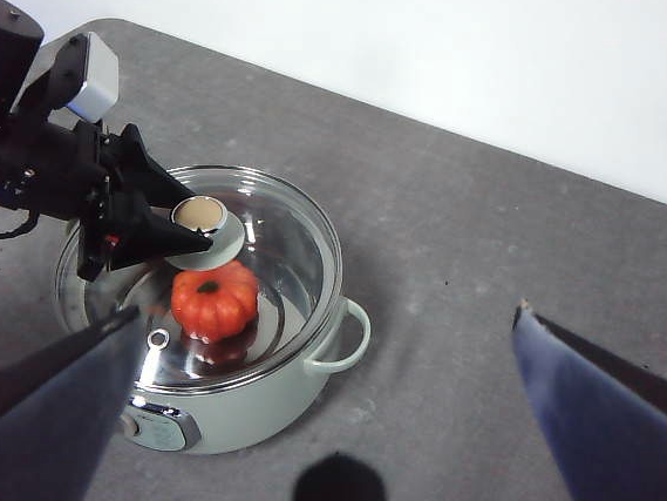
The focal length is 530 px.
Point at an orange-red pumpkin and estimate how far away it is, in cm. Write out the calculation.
Pixel: (213, 299)
Edges: (173, 316), (256, 297)
Size in pixels = √((256 − 173)² + (316 − 297)²) = 85 px
Real size ≈ 7.6 cm
Distance from the camera = focal length × real size / size in pixels = 530 × 7.6 / 85 = 47.4 cm
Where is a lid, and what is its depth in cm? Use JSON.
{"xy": [286, 242], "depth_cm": 54.2}
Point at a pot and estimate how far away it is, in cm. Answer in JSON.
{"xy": [250, 408], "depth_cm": 41.7}
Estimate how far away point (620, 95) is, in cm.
69.3
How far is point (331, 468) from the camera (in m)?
0.483
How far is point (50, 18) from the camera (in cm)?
110.2
